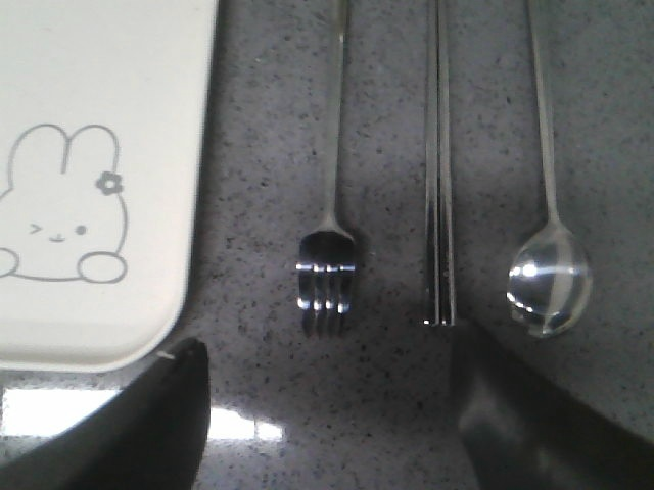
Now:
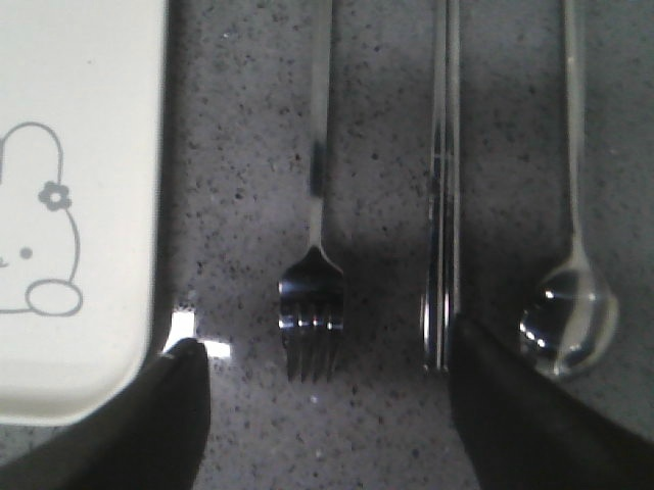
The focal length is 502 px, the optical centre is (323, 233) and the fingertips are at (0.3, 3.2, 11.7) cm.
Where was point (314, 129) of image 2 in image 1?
[328, 130]
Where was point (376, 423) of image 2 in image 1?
[383, 377]
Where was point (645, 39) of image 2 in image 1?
[600, 61]
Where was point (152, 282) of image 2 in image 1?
[189, 253]
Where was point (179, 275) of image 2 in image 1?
[211, 249]
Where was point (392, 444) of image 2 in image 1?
[399, 396]
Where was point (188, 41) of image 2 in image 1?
[227, 64]
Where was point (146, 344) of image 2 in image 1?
[180, 307]
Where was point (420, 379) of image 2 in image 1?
[422, 337]
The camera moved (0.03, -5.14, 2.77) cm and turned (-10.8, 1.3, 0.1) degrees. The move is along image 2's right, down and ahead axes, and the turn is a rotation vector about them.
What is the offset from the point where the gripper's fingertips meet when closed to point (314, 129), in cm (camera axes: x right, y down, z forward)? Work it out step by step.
Same point in image 1: (328, 130)
Lens distortion: small
With the camera's turn undone = (328, 130) rotated by (10.8, -1.3, -0.1) degrees = (316, 26)
Disparity in y = 26 − 129 = -103 px
Pixels from centre = 26 − 233 = -207 px
Depth = (focal length × move down − pixels from centre × move ahead) / disparity = (502 × (-5.14) − (-207) × 2.77) / (-103) = (-2580.28 − (-573.39)) / (-103) = -2006.89 / (-103) = 19.5 cm
Right of the camera = (x − centre x) × depth / focal length = (314 − 323) × 19.5 / 502 = -0.3 cm
Down from the camera = (y − centre y) × depth / focal length = (129 − 233) × 19.5 / 502 = -4.0 cm
Offset = (right, down, depth) − fingertips = (-0.3, -4.0, 19.5) − (0.3, 3.2, 11.7) = (-0.6, -7.2, 7.8) cm
If I closed now, would that point be between the fingertips? no
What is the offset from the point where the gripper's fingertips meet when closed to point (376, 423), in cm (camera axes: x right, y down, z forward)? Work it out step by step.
Same point in image 1: (383, 377)
Lens distortion: small
With the camera's turn undone = (383, 377) rotated by (10.8, -1.3, -0.1) degrees = (370, 278)
Disparity in y = 278 − 423 = -145 px
Pixels from centre = 278 − 233 = 45 px
Depth = (focal length × move down − pixels from centre × move ahead) / disparity = (502 × (-5.14) − 45 × 2.77) / (-145) = (-2580.28 − 124.65) / (-145) = -2704.93 / (-145) = 18.7 cm
Right of the camera = (x − centre x) × depth / focal length = (376 − 323) × 18.7 / 502 = 2.0 cm
Down from the camera = (y − centre y) × depth / focal length = (423 − 233) × 18.7 / 502 = 7.1 cm
Offset = (right, down, depth) − fingertips = (2.0, 7.1, 18.7) − (0.3, 3.2, 11.7) = (1.7, 3.9, 7.0) cm
If I closed now, would that point be between the fingertips? no
